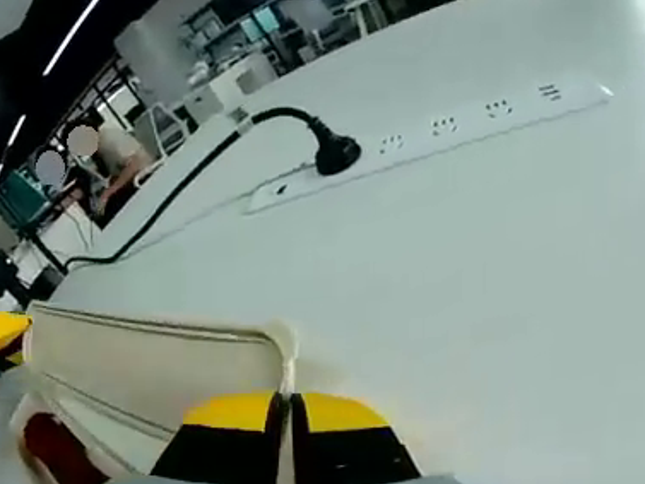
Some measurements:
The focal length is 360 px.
(1) Does the black plug at (336, 153) appear deeper in the image than the white table at (567, 332)?
Solution: yes
(2) Find the distance between the cream cutlery case at (147, 370) and the camera. Use a full sentence.
Solution: Judging by eye, the cream cutlery case at (147, 370) is 6.0 inches from the camera.
(3) Camera distance of the white power strip at (430, 137)? Use a full sentence.
Solution: From where the picture was taken, the white power strip at (430, 137) is about 9.3 inches away.
(4) Work out how far the spot at (197, 336) is from the camera's viewpoint. Use a full sentence.
Solution: The spot at (197, 336) lies at roughly 5.8 inches from the camera.
(5) Who is nearer to the camera, the spot at (536, 411) or the spot at (207, 286)? Use a full sentence.
Solution: Comparing the spot at (536, 411) and the spot at (207, 286), the smaller distance from the camera belongs to the spot at (536, 411).
